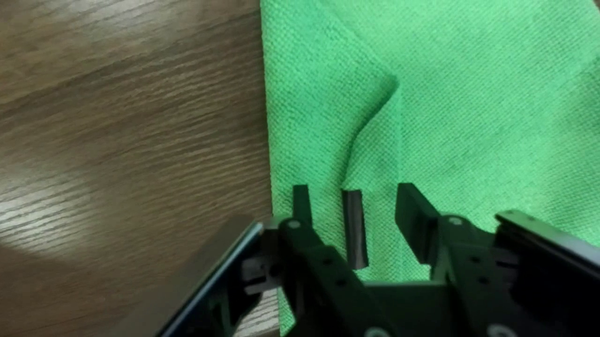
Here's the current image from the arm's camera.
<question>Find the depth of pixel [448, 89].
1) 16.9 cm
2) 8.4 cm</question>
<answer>1)</answer>
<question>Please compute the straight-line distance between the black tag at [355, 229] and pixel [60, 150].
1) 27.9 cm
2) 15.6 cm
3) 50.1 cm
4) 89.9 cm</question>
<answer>2)</answer>
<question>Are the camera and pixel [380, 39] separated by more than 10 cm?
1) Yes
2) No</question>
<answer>1)</answer>
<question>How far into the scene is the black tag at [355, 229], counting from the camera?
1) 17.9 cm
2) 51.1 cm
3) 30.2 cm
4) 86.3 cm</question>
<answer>1)</answer>
